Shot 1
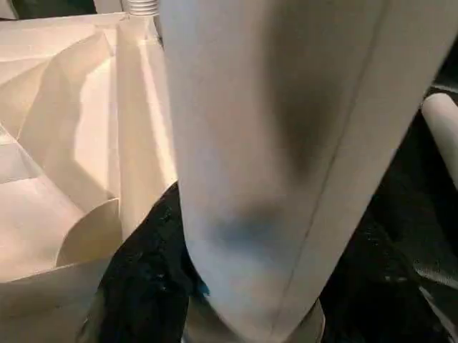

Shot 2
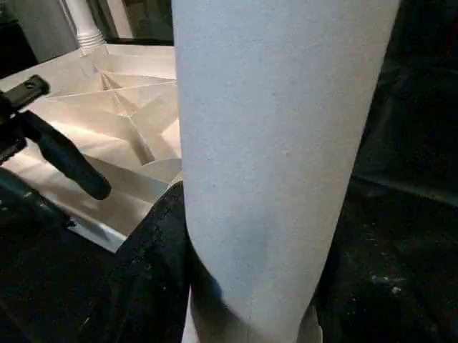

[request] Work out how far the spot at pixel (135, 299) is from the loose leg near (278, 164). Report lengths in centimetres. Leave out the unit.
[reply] 3.8
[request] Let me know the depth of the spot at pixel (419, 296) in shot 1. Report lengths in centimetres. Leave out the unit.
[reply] 6.1
